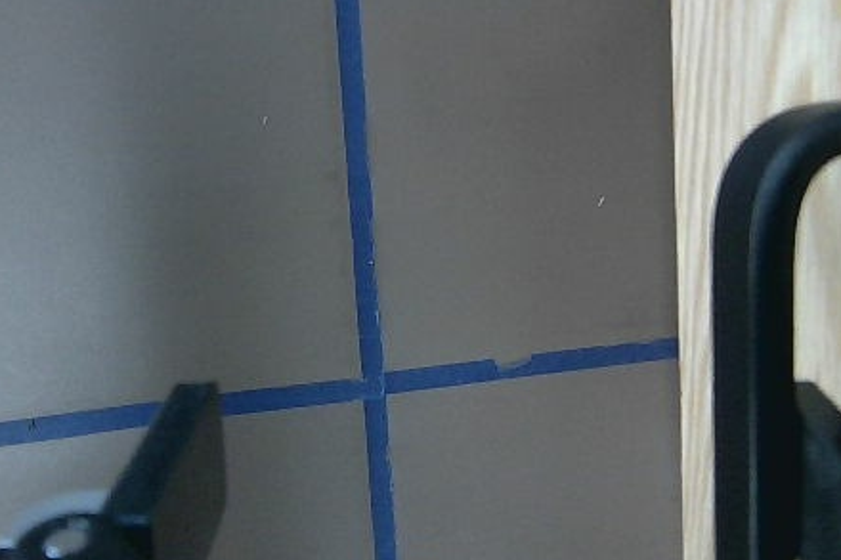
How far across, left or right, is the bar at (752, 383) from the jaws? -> 3.8 centimetres right
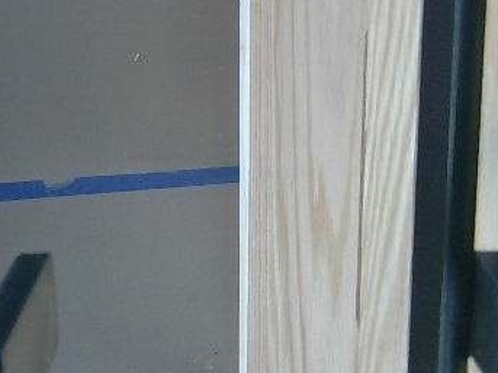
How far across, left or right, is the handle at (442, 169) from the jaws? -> 3.6 centimetres right
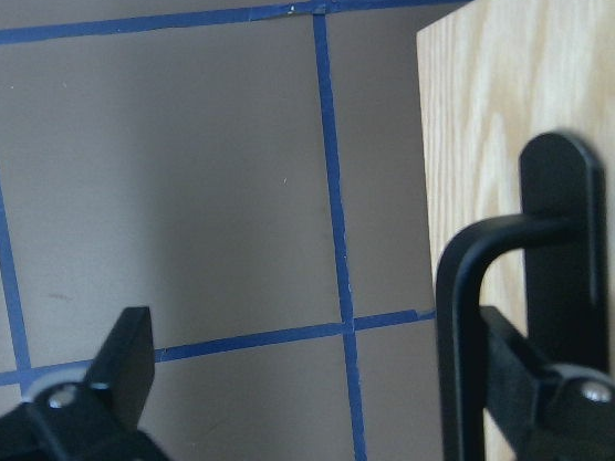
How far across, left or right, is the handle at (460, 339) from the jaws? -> 4.2 centimetres right
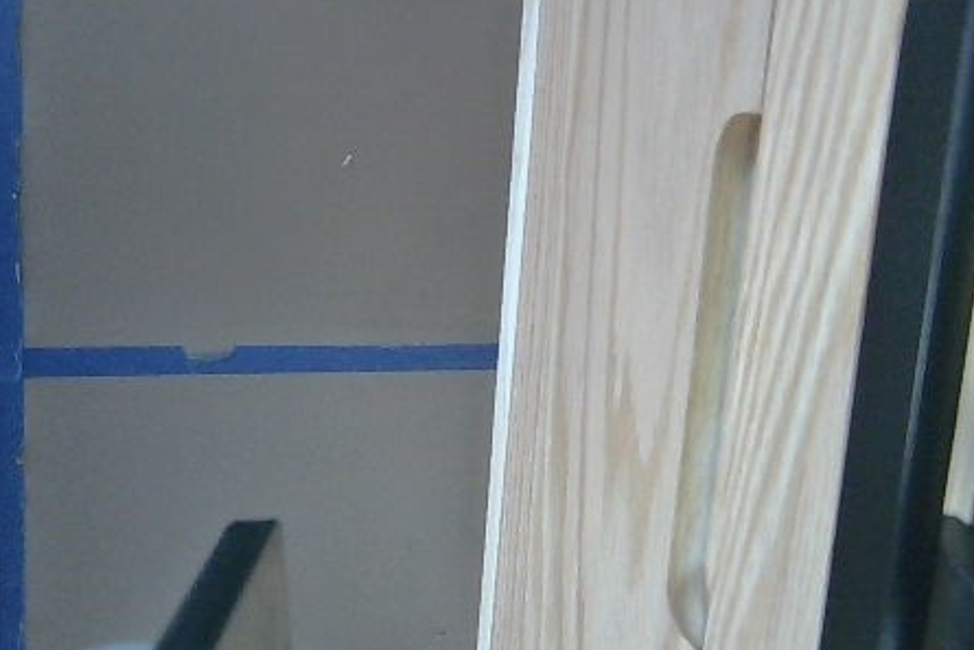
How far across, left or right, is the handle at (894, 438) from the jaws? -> 3.6 centimetres right
